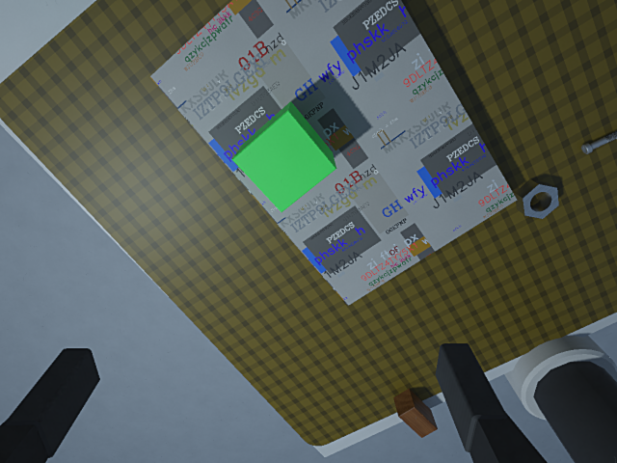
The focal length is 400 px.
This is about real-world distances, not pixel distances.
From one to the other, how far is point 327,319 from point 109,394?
1136 millimetres

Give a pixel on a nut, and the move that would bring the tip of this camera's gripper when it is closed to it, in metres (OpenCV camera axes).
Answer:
[542,204], offset (0.193, -0.051, 0.223)

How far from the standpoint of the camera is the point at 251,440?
51.41 inches

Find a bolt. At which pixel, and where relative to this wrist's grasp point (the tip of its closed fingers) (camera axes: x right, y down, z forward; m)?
[598,143], offset (0.224, -0.095, 0.204)

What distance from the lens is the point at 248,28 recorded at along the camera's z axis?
9.79 inches

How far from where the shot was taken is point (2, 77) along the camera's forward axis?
0.282 metres

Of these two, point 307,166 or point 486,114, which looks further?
point 486,114

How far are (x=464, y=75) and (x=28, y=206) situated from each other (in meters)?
1.046

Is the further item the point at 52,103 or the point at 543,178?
the point at 543,178

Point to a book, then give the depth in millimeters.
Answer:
(362,115), 271 millimeters

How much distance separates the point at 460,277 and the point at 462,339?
0.068 meters

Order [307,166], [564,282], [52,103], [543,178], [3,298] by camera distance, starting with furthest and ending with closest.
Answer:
1. [3,298]
2. [564,282]
3. [543,178]
4. [52,103]
5. [307,166]

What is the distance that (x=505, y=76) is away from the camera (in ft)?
0.927

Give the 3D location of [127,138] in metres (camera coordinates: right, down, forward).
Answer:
(-0.134, -0.069, 0.298)

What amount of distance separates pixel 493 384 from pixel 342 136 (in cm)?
120.4

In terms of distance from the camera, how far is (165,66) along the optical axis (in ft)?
0.844

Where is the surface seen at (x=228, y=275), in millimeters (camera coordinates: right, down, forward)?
(-70, 38, 346)

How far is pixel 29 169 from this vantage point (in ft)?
3.059

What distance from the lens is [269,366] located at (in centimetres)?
38.8

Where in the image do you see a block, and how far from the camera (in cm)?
(285,157), 23.7 cm

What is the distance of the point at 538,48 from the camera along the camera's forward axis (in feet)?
0.903
